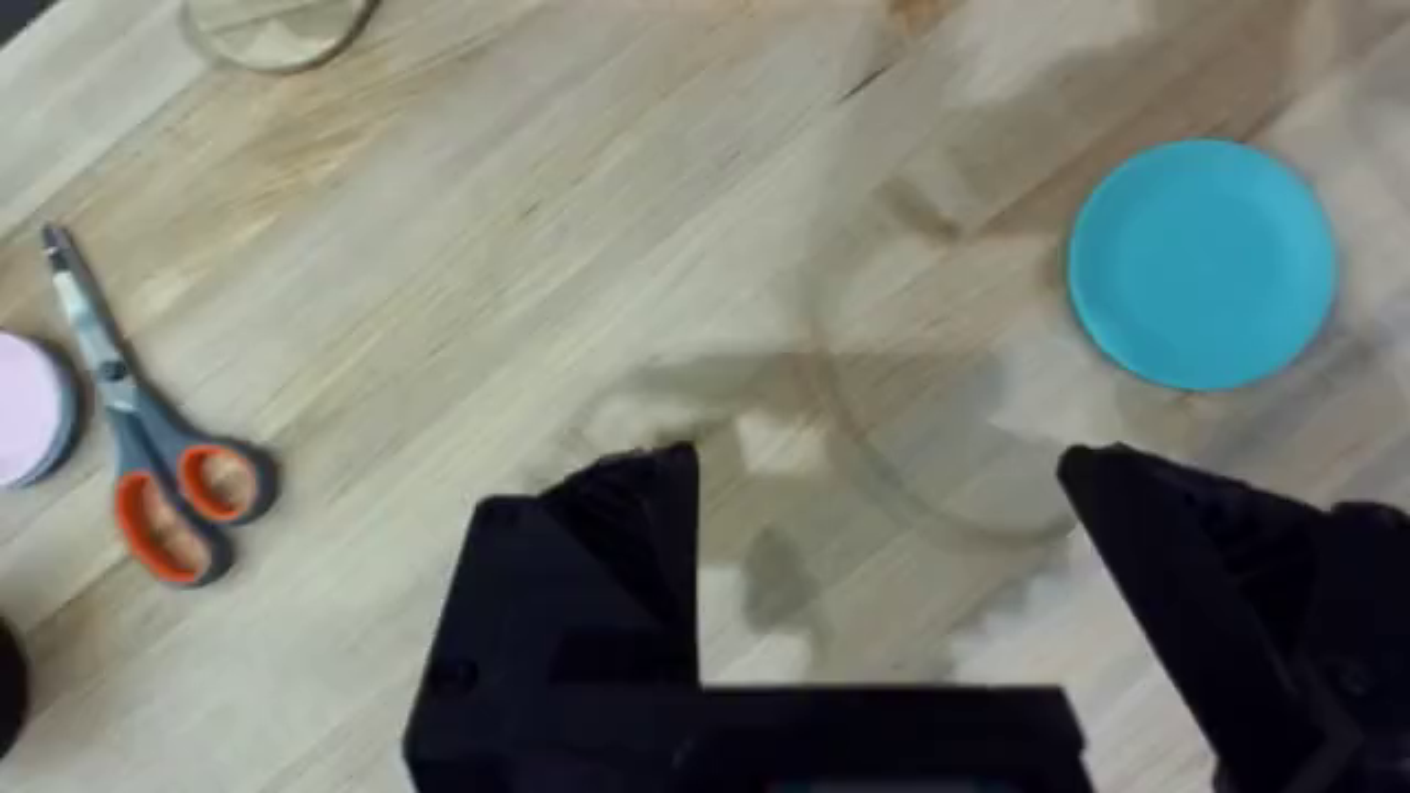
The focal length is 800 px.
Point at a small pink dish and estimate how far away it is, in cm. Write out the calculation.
Position in the image: (34, 413)
Edge pixels: (44, 340), (44, 479)
Apparent size = 479 − 340 = 139 px
True size ≈ 7.1 cm
Distance from the camera = focal length × true size / apparent size = 800 × 7.1 / 139 = 40.9 cm
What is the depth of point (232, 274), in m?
0.418
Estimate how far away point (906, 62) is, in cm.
39.0
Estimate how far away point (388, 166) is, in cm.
41.3
